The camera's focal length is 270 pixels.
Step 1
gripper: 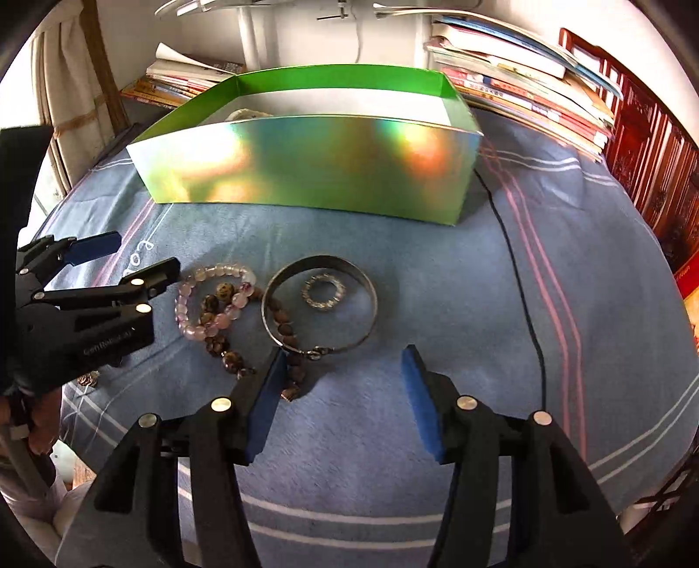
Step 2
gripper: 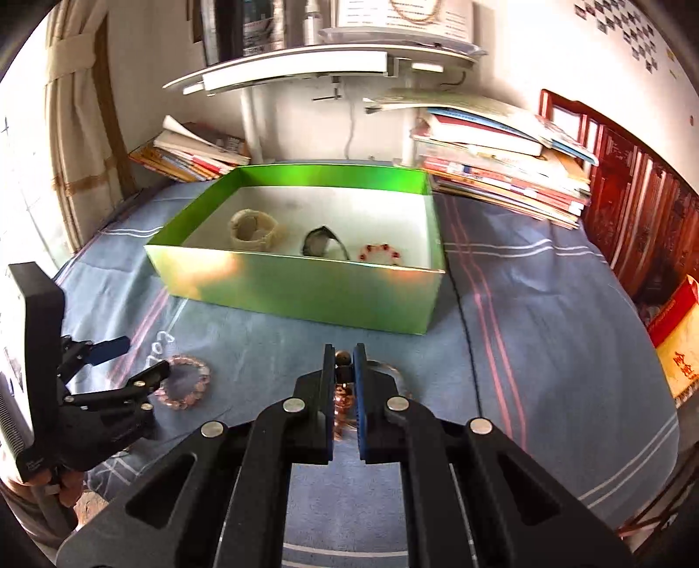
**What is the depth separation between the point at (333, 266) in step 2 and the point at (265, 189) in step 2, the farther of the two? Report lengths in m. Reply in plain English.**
The gap is 0.189 metres.

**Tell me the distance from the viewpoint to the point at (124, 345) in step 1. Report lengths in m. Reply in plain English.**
It's roughly 0.090 metres from the lens.

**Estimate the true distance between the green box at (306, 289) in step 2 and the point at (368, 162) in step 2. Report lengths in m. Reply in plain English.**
Just about 0.474 metres.

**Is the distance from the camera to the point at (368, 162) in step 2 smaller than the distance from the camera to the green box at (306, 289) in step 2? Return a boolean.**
false

